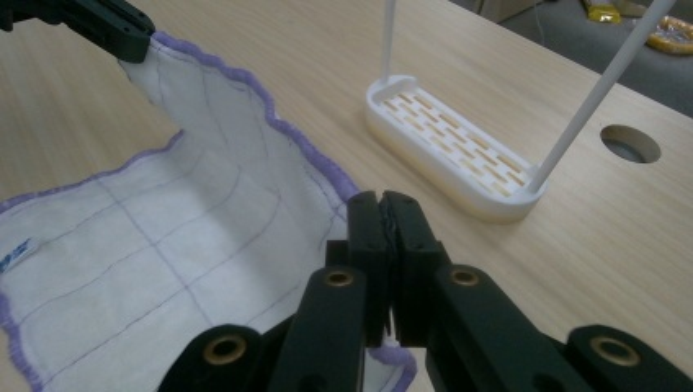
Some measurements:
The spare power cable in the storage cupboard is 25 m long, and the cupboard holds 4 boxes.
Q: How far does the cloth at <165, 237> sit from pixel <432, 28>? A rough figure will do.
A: 0.38 metres
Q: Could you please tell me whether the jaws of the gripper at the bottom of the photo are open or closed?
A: Closed, or nearly so
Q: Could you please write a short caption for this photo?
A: Black robotic grippers handle a white cloth with a purple edge beside a white slotted stand on a wooden table.
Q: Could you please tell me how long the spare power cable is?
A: The spare power cable is 25 m long.
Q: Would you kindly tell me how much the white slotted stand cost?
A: I'm sorry, but the photo can't tell me how much the stand cost.
